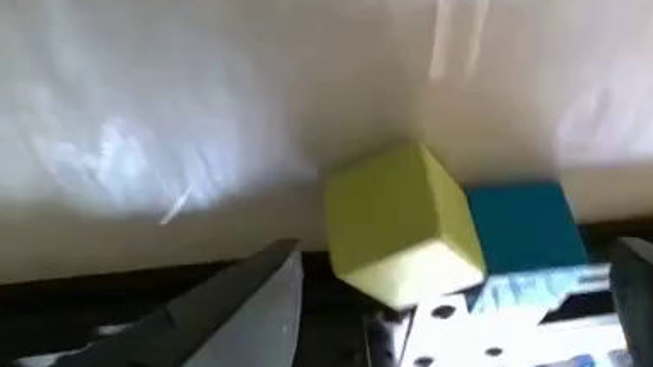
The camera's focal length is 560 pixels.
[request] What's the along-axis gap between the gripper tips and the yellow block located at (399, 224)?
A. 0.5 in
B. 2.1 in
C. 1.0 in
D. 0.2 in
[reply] C.
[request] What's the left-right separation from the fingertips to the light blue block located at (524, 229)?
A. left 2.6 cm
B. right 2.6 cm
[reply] B.
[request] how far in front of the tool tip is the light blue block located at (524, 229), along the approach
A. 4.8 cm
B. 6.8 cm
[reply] A.
